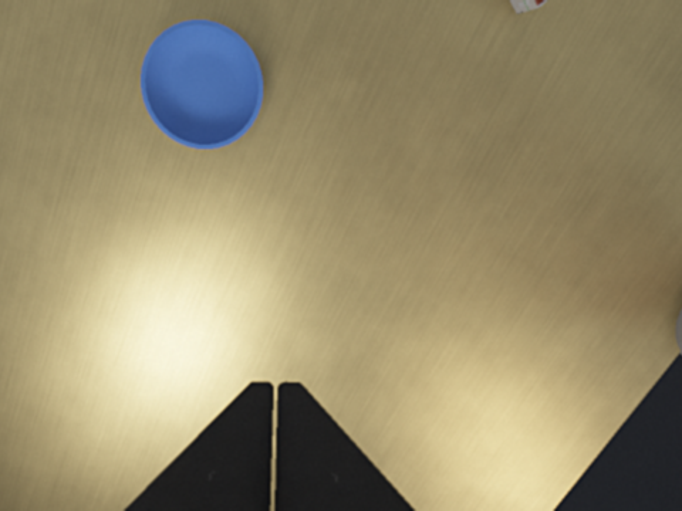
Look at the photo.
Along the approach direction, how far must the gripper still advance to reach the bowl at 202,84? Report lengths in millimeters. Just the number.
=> 238
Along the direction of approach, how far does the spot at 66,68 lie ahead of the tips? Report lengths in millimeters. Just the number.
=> 243
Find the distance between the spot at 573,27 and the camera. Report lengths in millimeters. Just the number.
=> 322
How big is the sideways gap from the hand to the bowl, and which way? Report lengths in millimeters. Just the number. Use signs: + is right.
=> -52
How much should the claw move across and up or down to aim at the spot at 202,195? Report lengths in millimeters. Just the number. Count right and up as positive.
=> [-58, +23]
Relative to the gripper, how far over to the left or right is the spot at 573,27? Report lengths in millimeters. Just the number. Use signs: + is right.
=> +196
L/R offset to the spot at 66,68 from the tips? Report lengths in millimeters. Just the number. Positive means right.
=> -146
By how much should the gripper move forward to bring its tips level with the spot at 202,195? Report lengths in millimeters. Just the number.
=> 249
